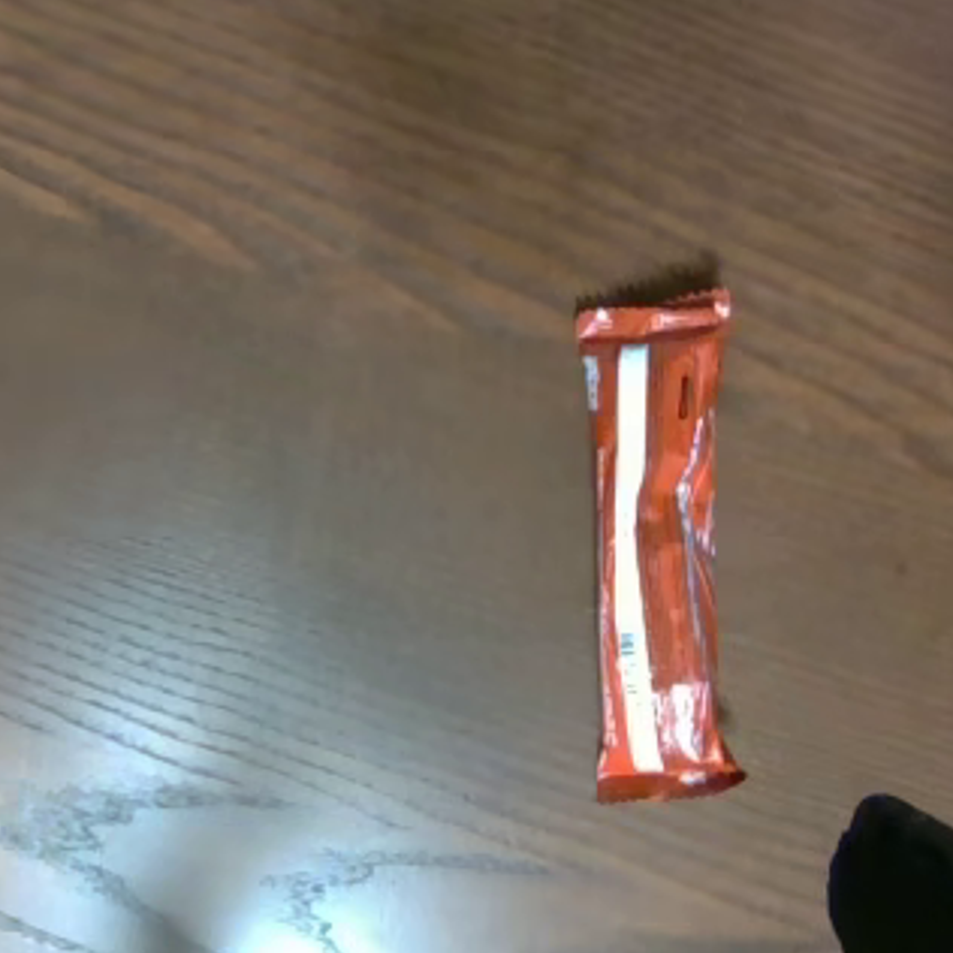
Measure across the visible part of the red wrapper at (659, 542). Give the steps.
Physical size ≈ 17.8 cm
Edges: (652, 308), (668, 796)
Size in pixels = √((668 - 652)² + (796 - 308)²) = 488 px
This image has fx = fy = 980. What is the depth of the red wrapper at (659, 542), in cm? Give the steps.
Depth = focal length · physical size / size in pixels = 980 · 17.8 / 488 = 35.7 cm
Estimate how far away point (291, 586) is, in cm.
35.8
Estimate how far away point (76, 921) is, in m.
0.367
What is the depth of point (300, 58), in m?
0.342
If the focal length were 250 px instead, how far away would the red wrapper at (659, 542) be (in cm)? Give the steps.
Depth = focal length · physical size / size in pixels = 250 · 17.8 / 488 = 9.1 cm
